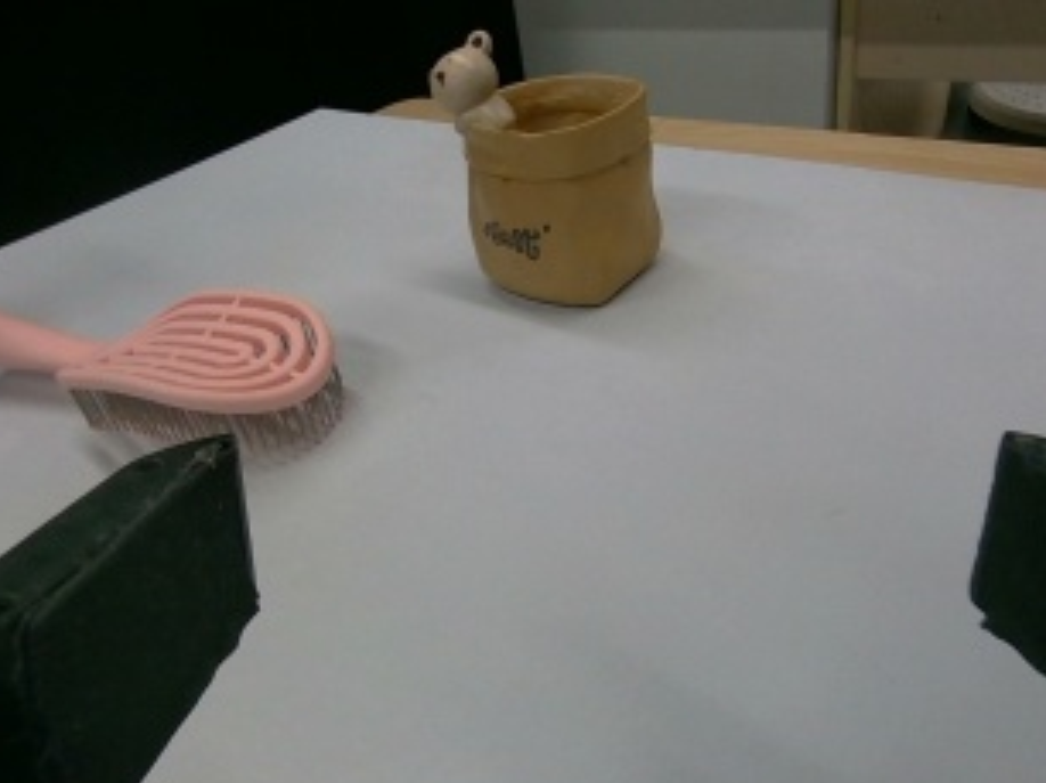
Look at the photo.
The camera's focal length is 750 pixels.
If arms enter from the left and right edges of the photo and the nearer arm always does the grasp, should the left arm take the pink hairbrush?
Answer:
yes
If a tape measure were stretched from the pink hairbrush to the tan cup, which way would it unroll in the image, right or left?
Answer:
right
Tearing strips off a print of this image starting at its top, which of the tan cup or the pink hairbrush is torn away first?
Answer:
the tan cup
